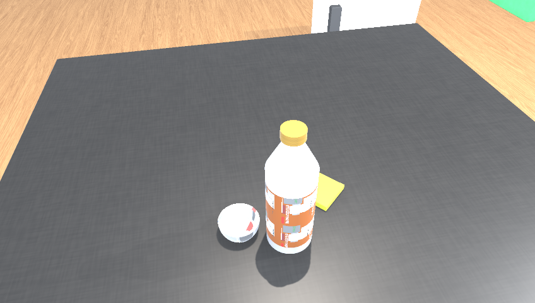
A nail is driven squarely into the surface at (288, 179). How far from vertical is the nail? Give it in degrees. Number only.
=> 63
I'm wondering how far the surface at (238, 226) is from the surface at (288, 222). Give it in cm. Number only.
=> 10.7
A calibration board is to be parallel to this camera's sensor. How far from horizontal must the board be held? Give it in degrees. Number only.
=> 47
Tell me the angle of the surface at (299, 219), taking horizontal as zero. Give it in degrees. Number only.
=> 90
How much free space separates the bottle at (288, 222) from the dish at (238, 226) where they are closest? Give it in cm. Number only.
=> 1.0
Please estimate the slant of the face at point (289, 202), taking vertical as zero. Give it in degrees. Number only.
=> 0
